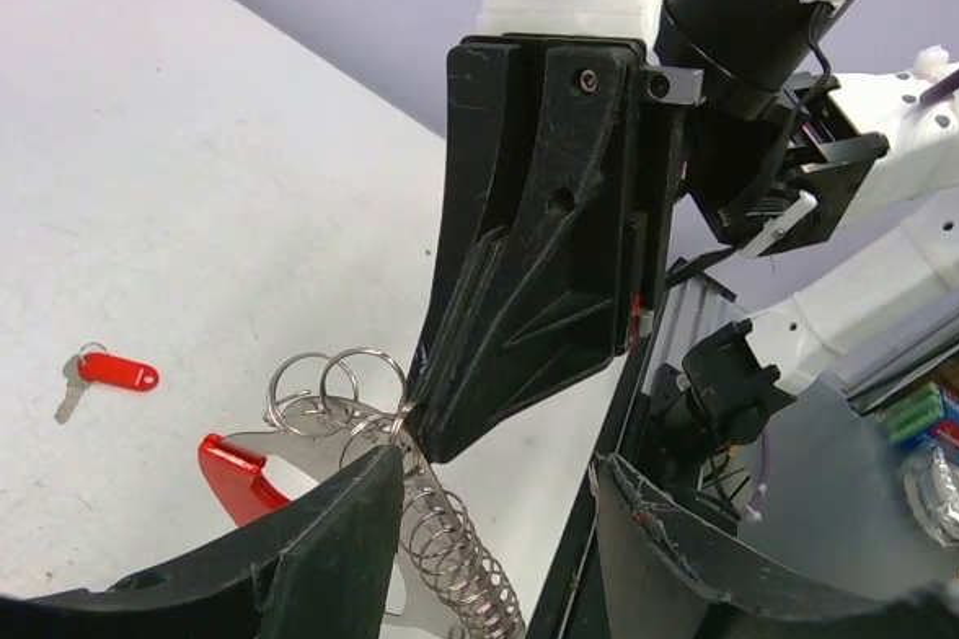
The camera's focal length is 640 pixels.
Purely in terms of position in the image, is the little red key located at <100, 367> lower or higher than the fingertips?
Higher
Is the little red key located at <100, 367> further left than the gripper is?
Yes
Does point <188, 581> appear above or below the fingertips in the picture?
Below
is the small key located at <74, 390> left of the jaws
Yes
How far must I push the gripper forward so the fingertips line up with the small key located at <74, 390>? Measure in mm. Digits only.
179
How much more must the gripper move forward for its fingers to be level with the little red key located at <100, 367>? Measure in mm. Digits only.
197
